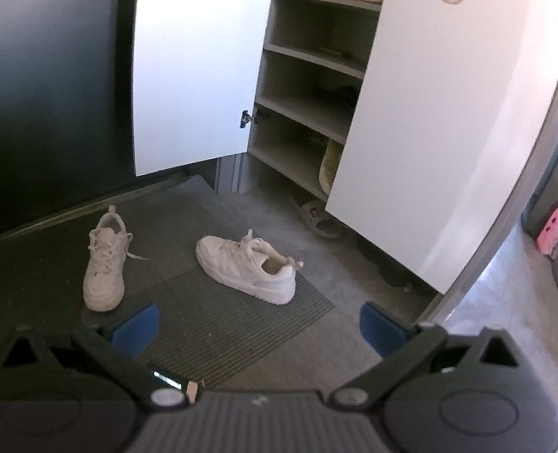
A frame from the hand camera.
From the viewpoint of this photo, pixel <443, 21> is 17.6 in away.
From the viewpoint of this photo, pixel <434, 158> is 22.9 in away.
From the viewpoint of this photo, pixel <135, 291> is 28.1 in away.
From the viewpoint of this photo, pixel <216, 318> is 27.9 in away.
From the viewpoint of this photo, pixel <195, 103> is 31.5 in away.
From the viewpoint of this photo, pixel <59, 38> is 22.5 in away.
